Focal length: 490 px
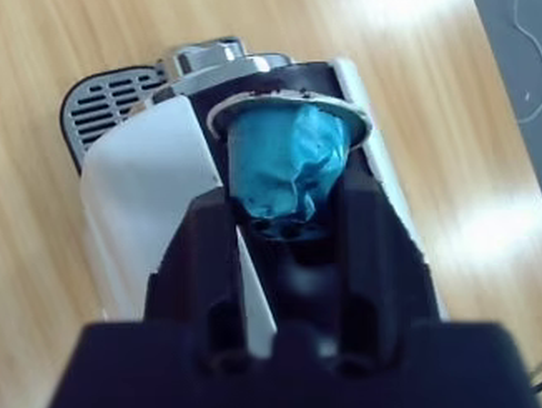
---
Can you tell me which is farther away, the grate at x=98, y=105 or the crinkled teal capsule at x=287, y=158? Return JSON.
{"result": "grate"}
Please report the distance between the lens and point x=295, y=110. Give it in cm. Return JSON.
{"result_cm": 10.4}
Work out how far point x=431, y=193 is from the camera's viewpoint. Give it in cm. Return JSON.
{"result_cm": 43.5}
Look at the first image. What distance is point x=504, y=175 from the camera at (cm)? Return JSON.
{"result_cm": 47.5}
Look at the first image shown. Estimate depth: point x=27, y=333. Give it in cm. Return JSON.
{"result_cm": 30.2}
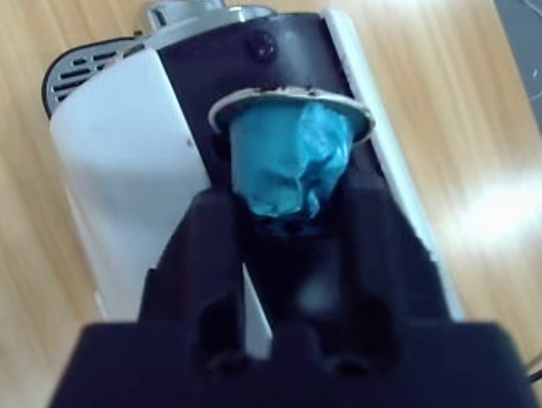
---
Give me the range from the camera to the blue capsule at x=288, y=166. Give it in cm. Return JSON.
{"result_cm": 9.9}
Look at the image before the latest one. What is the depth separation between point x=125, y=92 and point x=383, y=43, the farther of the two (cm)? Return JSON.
{"result_cm": 11.6}
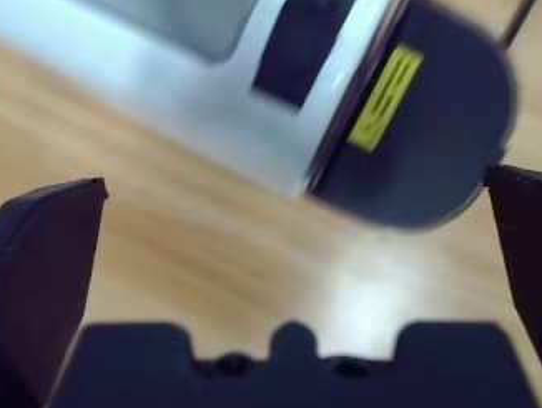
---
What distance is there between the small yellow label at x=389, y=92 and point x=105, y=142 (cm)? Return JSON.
{"result_cm": 25.8}
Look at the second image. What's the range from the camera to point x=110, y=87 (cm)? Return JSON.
{"result_cm": 12.2}
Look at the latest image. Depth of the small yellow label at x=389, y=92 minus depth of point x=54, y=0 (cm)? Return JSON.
{"result_cm": 3.4}
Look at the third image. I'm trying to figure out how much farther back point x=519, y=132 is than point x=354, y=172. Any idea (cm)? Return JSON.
{"result_cm": 15.5}
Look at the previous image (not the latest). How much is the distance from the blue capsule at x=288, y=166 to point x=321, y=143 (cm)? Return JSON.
{"result_cm": 0.9}
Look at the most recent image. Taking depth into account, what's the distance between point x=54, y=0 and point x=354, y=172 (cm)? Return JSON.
{"result_cm": 13.5}
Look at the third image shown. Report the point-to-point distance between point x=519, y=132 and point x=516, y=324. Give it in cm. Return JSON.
{"result_cm": 14.9}
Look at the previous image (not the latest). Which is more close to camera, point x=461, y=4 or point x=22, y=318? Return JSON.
{"result": "point x=22, y=318"}
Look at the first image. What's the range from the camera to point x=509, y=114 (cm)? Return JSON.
{"result_cm": 48.7}
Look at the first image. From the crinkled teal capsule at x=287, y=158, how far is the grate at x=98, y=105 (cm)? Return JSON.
{"result_cm": 24.2}
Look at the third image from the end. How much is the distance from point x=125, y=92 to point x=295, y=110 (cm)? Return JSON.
{"result_cm": 24.3}
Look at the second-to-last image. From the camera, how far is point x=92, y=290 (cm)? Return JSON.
{"result_cm": 30.7}
